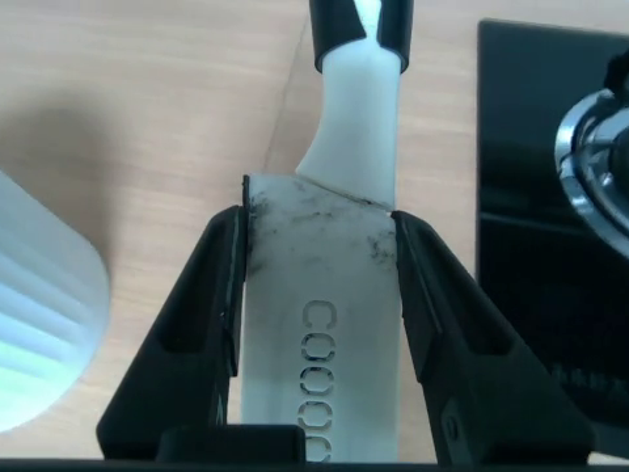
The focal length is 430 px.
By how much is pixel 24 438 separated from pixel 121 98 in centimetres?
30.3

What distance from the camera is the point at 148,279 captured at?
1.158ft

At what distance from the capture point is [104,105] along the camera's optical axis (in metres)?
0.40

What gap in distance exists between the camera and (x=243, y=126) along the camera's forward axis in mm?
391

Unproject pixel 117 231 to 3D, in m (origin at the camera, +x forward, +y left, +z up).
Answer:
(0.368, 0.174, 0.004)

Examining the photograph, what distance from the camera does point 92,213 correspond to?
1.227 ft

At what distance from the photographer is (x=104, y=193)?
377 millimetres

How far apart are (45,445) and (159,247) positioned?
0.17 m

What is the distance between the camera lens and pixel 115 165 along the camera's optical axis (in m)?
0.38

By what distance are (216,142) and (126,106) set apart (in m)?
0.10

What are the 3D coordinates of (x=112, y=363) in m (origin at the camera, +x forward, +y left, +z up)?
(0.330, 0.161, -0.101)

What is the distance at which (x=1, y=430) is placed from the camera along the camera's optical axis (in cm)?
30.5

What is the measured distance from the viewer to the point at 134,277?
0.35 metres

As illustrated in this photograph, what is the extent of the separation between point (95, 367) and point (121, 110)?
23.5 centimetres

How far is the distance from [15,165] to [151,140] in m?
0.13

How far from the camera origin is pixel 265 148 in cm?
38.2

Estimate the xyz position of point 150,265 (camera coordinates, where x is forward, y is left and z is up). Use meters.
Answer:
(0.357, 0.140, -0.025)
